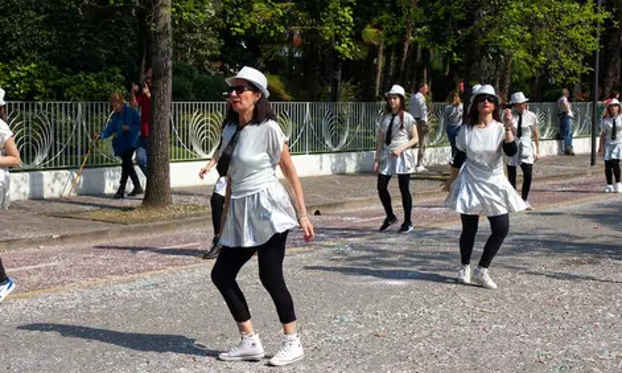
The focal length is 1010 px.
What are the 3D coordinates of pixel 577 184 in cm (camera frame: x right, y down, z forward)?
(583, -4, 2188)

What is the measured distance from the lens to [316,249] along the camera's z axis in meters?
11.3

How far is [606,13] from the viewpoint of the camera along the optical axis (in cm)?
2566

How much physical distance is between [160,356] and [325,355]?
1.05 m

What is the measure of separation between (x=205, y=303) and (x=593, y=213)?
8.72 meters

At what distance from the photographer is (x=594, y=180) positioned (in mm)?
23137

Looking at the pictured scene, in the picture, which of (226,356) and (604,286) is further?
(604,286)

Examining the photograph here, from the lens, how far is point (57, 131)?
17.0m

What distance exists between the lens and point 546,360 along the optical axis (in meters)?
6.32

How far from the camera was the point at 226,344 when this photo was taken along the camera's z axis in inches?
265

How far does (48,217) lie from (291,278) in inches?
242

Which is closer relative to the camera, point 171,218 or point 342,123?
point 171,218

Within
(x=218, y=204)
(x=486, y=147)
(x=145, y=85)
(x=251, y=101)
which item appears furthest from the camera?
(x=145, y=85)

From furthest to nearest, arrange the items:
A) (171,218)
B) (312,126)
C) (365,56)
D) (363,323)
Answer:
(365,56), (312,126), (171,218), (363,323)

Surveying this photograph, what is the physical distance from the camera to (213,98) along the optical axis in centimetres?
3008

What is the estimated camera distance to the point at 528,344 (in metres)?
6.72

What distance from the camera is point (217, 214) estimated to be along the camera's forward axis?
10553 millimetres

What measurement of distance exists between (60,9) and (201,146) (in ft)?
29.3

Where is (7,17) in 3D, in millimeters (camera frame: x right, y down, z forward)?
(-7759, -4303, 25825)

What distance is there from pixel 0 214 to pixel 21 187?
2011mm

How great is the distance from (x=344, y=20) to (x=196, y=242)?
10.4 m

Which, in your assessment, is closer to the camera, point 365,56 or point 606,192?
point 606,192

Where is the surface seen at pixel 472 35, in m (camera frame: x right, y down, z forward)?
(3.49, -3.28, 21.74)
